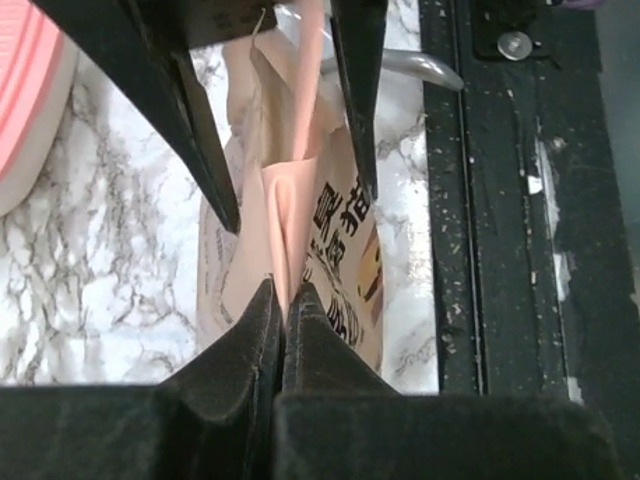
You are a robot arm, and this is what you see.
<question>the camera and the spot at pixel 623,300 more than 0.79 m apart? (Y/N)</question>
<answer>N.</answer>
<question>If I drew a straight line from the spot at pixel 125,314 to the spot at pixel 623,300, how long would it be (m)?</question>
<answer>0.389 m.</answer>
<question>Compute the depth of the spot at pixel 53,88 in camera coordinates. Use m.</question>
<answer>0.408 m.</answer>
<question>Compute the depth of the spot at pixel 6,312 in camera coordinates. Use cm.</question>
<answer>41.8 cm.</answer>
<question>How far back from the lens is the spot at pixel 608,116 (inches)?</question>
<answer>18.6 in.</answer>
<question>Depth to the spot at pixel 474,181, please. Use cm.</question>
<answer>45.8 cm.</answer>
